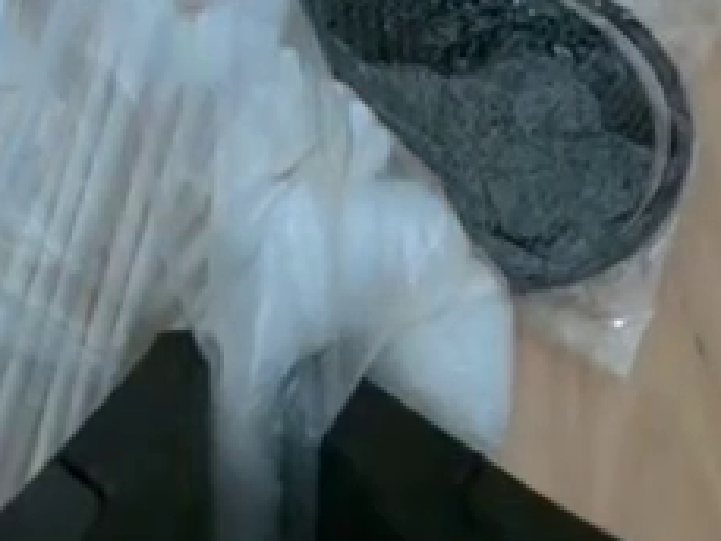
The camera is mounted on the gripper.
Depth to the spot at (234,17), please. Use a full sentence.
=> The camera sees the spot at (234,17) at a depth of 11.3 centimetres.
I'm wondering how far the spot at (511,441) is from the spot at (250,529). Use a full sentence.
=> The direct distance between the spot at (250,529) and the spot at (511,441) works out to 12.9 centimetres.
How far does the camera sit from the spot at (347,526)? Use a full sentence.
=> The spot at (347,526) appears at a camera distance of 7.7 centimetres.
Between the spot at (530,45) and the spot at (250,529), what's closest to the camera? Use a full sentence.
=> The nearer to the camera, of the spot at (530,45) and the spot at (250,529), is the spot at (250,529).
